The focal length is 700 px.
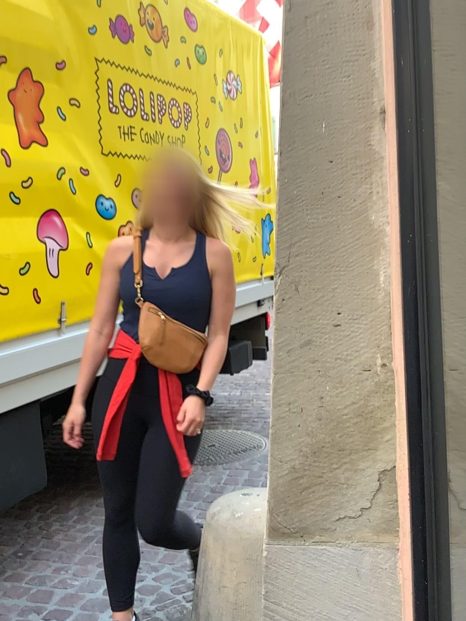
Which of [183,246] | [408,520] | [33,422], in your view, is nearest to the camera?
[408,520]

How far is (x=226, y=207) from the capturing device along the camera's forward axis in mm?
2192

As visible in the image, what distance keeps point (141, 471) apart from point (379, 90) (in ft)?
4.63

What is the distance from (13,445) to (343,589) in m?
1.87

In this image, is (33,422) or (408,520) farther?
(33,422)

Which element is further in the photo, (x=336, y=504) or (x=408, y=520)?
(x=336, y=504)

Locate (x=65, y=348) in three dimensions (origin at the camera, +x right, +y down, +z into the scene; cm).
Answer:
(-72, 16, 301)

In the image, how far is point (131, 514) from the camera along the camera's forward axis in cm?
218

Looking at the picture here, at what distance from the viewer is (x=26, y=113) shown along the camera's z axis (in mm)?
2715

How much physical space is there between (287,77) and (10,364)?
1842mm

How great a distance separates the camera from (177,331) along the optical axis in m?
2.06

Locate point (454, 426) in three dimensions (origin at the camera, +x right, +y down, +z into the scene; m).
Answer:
(0.34, 0.18, 1.09)

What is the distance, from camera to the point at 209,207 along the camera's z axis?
84.6 inches

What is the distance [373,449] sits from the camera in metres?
1.15

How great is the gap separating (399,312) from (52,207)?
2097 millimetres

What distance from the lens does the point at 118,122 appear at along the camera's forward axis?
10.9 ft

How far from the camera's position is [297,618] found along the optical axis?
1162mm

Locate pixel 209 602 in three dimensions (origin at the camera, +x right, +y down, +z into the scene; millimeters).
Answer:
(-63, 786, 1917)

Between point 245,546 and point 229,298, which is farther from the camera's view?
point 229,298

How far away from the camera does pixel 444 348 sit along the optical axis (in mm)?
1075

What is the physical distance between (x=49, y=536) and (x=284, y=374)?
230 cm

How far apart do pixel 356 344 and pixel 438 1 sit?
559 millimetres

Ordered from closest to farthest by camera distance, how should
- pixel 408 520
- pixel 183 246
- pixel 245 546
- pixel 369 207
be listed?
pixel 408 520
pixel 369 207
pixel 245 546
pixel 183 246
